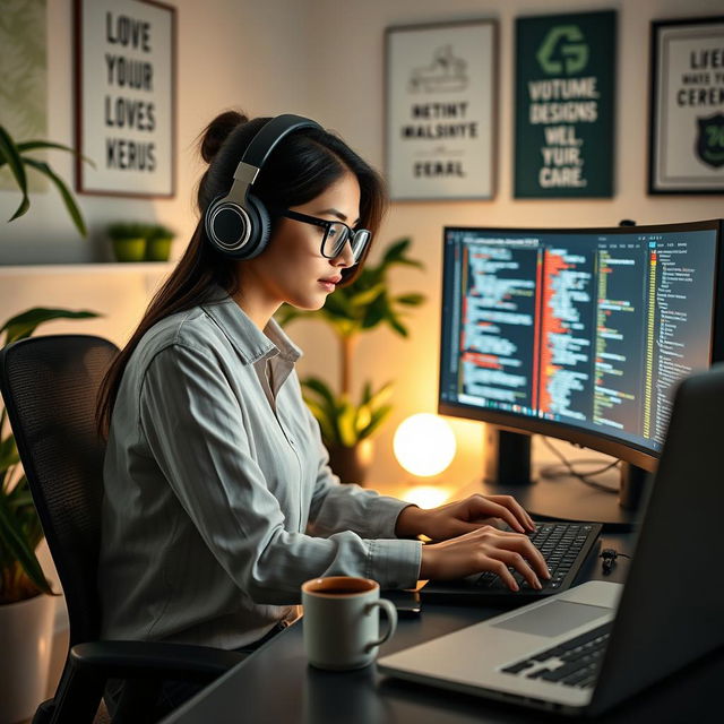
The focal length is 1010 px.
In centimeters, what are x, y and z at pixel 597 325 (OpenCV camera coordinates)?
(40, -6, 172)

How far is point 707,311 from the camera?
4.51 feet

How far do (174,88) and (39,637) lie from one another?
68.6 inches

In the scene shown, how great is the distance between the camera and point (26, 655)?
2.37 meters

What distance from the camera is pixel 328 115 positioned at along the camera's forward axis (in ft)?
13.2

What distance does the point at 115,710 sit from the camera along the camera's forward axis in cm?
116

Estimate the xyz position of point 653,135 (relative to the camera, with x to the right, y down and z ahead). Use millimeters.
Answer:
(1012, -788, 3508)

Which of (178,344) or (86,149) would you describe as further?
(86,149)

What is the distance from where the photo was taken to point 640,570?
0.73m

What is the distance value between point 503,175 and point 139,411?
2.74 m

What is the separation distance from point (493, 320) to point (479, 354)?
8cm

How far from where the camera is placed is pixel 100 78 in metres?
2.92

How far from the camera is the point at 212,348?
4.26ft

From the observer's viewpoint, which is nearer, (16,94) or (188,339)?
(188,339)

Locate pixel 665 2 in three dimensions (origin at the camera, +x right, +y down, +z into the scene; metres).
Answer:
(1.04, -1.23, 3.46)

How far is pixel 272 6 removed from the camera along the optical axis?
381 cm

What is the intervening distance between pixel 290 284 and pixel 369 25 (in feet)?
9.02

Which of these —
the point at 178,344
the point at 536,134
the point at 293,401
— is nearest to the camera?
the point at 178,344

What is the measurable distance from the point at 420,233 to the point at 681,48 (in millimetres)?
1138

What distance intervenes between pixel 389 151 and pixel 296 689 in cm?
321

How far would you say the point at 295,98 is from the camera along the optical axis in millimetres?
3986

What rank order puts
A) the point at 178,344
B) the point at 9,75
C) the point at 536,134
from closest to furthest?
the point at 178,344 → the point at 9,75 → the point at 536,134

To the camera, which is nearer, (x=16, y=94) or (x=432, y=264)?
(x=16, y=94)
